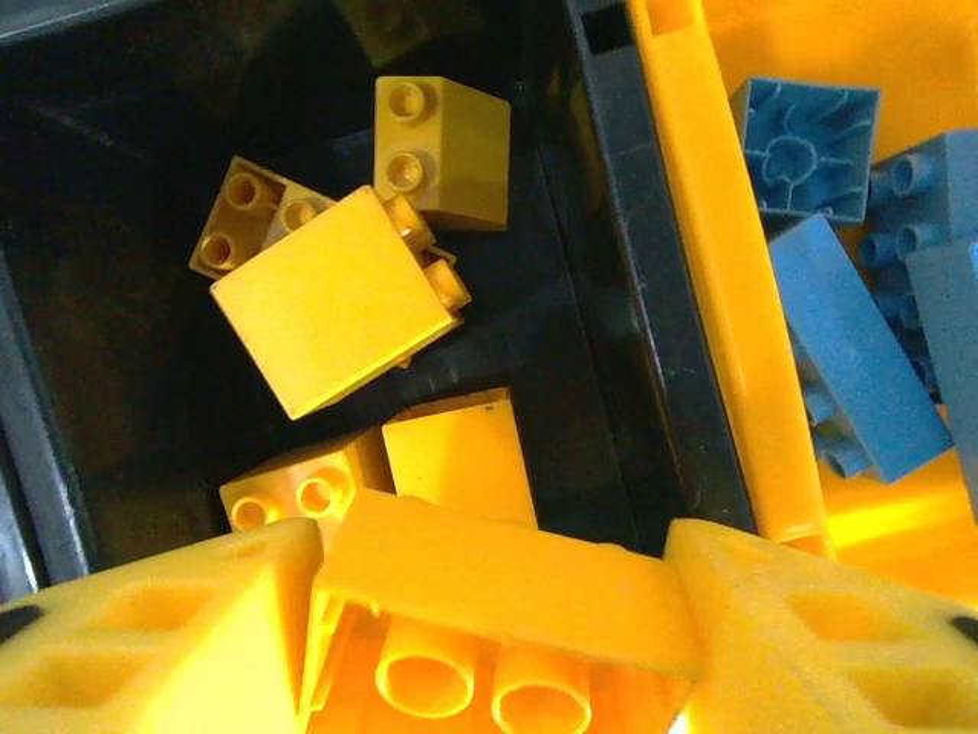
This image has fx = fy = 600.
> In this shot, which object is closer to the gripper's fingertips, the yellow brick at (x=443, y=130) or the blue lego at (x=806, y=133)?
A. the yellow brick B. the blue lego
A.
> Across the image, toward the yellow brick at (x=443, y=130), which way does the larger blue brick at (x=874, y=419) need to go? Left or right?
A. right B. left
B.
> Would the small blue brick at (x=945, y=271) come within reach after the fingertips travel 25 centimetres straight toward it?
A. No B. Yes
B.
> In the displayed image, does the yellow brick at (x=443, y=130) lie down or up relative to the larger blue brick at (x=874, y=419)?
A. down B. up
B.
